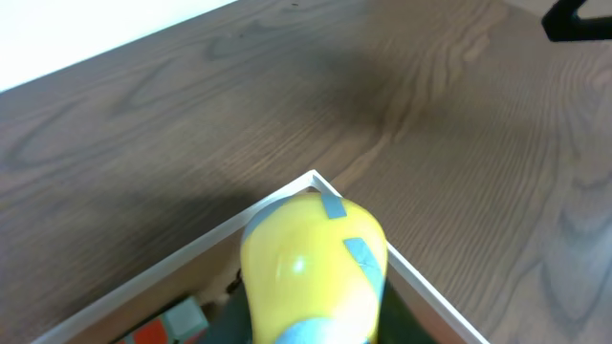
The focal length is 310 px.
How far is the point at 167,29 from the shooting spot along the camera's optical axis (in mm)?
443

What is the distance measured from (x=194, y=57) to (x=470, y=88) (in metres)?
0.383

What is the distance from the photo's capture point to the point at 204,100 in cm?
36.7

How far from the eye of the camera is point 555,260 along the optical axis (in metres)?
0.290

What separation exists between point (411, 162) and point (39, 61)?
16.93 inches

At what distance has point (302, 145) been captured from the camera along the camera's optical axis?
0.341 m

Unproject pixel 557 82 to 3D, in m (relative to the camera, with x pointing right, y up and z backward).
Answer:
(0.378, 0.138, -0.467)

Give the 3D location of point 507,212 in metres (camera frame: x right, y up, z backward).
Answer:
(0.204, -0.041, -0.317)

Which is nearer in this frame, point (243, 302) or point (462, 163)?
point (243, 302)

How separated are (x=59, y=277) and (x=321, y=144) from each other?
25.9 centimetres

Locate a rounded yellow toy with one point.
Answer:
(312, 262)

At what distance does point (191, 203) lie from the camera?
287 millimetres

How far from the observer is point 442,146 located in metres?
0.362

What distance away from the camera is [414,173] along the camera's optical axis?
33.4cm

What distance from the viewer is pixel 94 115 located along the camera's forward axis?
0.336 m

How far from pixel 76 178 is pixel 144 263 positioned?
11.6 cm

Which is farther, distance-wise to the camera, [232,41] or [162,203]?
[232,41]

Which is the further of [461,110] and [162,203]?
[461,110]
